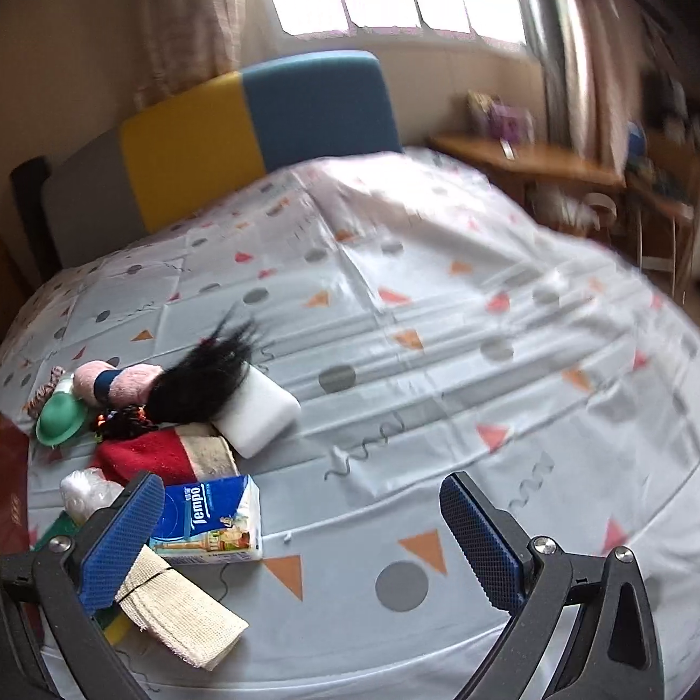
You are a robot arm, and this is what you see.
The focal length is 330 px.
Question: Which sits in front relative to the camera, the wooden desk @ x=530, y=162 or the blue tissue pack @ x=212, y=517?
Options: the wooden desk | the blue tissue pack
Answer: the blue tissue pack

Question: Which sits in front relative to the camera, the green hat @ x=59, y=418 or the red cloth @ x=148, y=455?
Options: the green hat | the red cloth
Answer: the red cloth

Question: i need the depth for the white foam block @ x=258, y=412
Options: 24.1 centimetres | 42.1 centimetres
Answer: 24.1 centimetres

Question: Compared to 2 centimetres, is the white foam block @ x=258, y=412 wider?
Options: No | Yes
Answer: Yes

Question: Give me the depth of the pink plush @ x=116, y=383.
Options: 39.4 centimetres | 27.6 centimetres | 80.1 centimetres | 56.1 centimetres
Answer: 27.6 centimetres

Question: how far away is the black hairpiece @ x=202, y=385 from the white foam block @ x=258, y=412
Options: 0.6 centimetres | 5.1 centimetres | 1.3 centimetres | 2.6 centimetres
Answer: 5.1 centimetres

